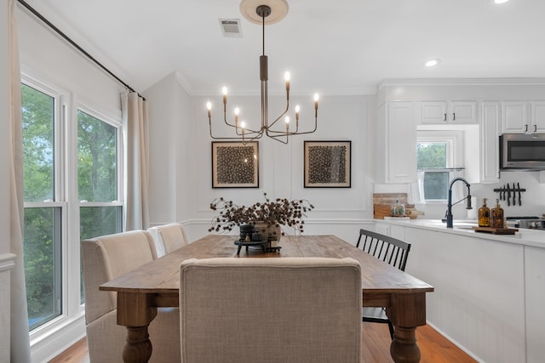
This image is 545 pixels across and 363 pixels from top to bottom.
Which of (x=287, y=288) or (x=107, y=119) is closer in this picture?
(x=287, y=288)

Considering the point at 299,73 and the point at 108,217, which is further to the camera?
the point at 299,73

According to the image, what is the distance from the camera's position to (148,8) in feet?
7.98

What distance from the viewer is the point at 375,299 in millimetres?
1275

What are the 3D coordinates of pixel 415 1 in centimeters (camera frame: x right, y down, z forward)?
(108, -137, 236)

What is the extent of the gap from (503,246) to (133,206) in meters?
3.21

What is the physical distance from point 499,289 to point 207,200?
3.27 meters

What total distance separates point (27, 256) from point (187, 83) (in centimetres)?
267

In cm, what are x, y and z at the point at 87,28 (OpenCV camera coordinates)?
(-144, -119, 243)

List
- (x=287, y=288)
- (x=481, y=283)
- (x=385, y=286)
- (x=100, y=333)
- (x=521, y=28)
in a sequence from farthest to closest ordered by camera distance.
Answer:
(x=521, y=28) → (x=481, y=283) → (x=100, y=333) → (x=385, y=286) → (x=287, y=288)

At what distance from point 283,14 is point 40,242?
7.75ft

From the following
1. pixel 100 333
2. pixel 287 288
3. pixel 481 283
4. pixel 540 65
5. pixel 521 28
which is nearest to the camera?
pixel 287 288

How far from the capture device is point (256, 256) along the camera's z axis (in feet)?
6.06

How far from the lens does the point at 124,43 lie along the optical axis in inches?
110

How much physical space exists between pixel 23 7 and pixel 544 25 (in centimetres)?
397

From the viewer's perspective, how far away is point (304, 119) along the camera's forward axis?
4.23 metres

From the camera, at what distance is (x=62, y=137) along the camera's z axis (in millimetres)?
2436

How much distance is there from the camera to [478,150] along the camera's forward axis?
390 centimetres

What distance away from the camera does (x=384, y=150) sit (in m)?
3.93

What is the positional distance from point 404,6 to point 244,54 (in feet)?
5.14

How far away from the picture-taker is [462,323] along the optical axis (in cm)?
235

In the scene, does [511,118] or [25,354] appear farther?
[511,118]

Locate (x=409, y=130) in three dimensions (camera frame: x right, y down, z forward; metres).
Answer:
(1.70, -0.64, 3.88)
